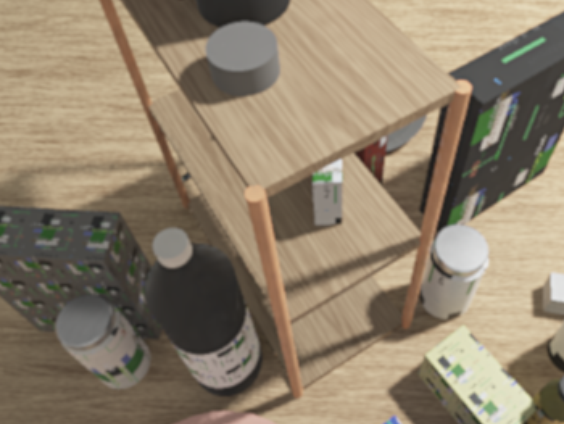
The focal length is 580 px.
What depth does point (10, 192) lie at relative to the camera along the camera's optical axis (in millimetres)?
945

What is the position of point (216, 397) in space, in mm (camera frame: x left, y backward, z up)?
(79, -743, -230)

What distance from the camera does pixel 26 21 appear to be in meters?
1.174

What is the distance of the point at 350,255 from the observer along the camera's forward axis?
57.6 centimetres

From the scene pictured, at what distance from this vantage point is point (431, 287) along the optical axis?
28.27 inches

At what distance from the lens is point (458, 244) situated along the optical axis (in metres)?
0.669

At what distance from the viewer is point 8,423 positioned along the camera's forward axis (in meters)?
0.752

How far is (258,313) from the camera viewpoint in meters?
0.785

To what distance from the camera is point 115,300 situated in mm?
690

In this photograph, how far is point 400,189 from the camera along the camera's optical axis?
885 millimetres
